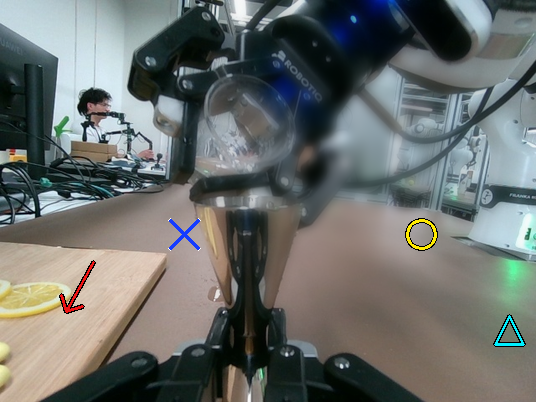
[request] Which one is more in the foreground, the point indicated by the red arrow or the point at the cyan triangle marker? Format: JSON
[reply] {"answer": "point indicated by the red arrow"}
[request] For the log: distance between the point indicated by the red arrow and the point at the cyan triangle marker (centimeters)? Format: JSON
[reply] {"answer_cm": 43.9}
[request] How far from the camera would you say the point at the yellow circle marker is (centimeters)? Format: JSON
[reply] {"answer_cm": 85.5}
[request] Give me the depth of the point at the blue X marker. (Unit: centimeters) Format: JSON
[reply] {"answer_cm": 60.0}
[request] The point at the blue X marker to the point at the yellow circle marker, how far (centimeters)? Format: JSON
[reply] {"answer_cm": 61.4}
